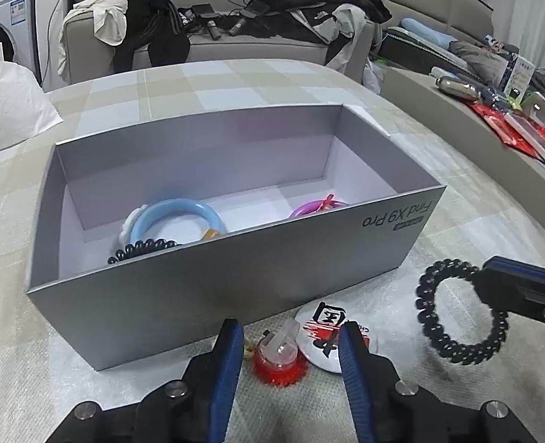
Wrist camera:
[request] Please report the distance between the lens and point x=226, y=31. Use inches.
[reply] 43.8 in
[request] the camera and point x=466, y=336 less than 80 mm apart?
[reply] no
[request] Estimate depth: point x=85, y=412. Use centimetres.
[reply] 5.9 cm
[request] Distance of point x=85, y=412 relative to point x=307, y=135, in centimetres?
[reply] 19.3 cm
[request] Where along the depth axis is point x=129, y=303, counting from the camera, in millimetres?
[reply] 94 mm
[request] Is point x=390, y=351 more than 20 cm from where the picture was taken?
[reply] no
